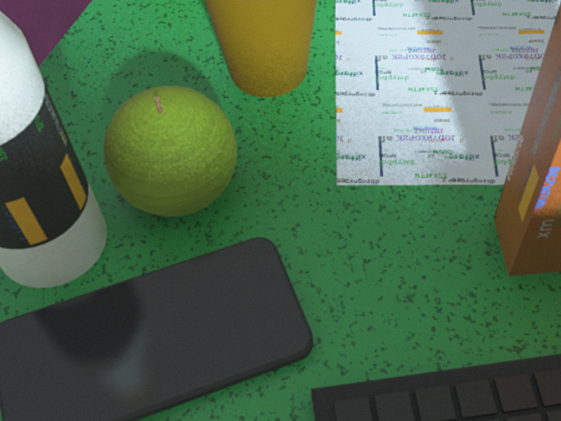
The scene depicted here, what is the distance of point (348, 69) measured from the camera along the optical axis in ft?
1.650

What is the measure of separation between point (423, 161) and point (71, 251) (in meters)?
0.202

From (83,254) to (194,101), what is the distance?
9.9cm

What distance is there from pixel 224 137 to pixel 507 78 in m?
0.193

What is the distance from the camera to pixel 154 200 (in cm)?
41.0

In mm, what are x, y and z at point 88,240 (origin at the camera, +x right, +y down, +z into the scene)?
(-100, 16, 419)

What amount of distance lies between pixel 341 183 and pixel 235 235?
68 mm

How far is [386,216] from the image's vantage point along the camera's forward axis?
17.35 inches

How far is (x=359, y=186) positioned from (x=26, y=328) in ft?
0.633

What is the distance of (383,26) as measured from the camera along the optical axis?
20.58 inches

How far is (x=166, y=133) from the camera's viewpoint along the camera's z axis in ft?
1.312

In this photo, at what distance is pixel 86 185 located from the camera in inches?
16.06

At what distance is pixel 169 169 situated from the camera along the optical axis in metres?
0.400

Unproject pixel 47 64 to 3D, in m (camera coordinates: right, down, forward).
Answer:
(-0.150, -0.094, 0.519)

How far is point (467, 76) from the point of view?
0.495 m

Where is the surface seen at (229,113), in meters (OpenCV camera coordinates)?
(-0.031, -0.059, 0.488)

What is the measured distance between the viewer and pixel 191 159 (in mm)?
401
